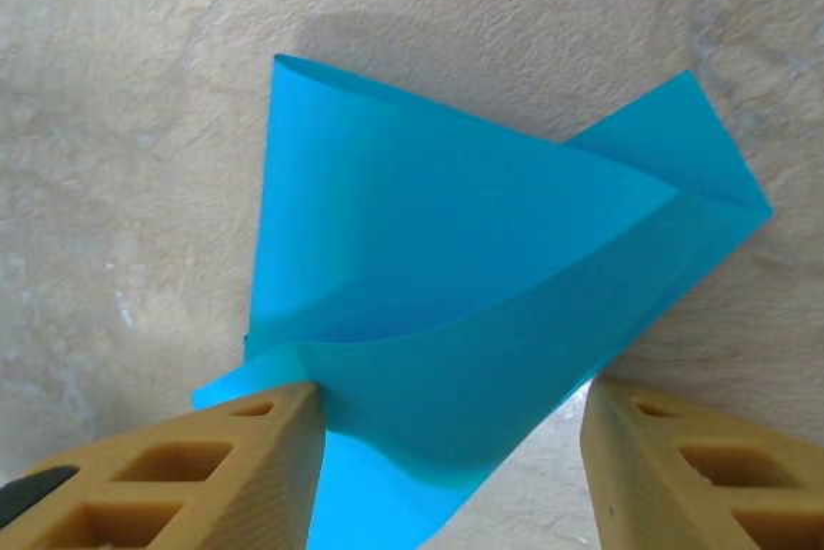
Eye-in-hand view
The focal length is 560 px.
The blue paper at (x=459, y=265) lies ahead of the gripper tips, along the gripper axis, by 8 millimetres.
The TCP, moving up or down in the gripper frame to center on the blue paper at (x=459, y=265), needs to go 23 millimetres up.
